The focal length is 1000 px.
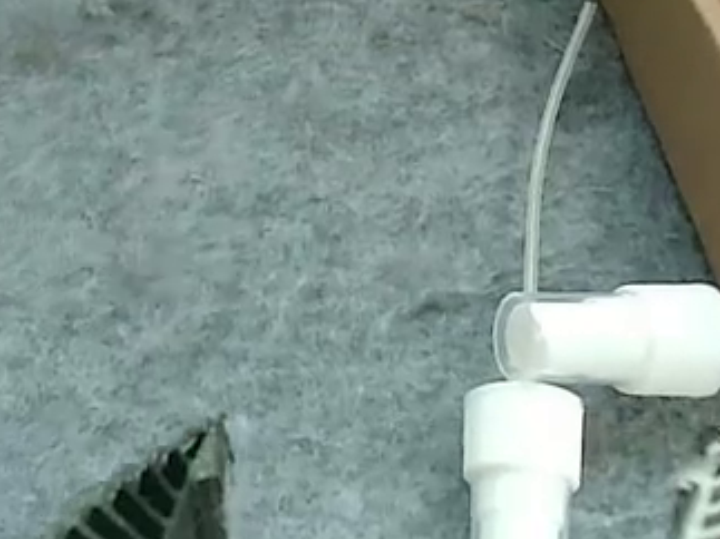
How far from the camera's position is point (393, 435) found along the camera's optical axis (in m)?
0.210

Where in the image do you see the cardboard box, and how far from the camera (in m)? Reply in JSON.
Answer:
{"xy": [689, 145], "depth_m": 0.230}

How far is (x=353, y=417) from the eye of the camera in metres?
0.212

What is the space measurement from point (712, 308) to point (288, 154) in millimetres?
103

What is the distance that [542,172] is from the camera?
24.5 centimetres

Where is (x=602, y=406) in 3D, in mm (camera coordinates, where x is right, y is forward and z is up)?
(50, 214, -28)

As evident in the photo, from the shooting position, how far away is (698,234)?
9.12 inches

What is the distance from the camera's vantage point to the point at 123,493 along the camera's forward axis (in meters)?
0.114

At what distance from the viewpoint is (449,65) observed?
10.32 inches

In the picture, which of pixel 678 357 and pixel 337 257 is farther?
pixel 337 257

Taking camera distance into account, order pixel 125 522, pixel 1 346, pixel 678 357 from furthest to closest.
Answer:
pixel 1 346 → pixel 678 357 → pixel 125 522

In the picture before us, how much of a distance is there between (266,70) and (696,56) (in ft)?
0.337

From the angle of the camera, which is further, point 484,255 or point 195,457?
point 484,255

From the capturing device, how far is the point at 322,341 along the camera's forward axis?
22.1cm

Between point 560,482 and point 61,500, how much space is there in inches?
3.92

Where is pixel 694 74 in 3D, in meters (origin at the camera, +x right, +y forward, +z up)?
(0.070, 0.222, 0.041)

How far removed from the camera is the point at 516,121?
25.3 centimetres

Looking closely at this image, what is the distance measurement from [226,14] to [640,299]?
137 millimetres
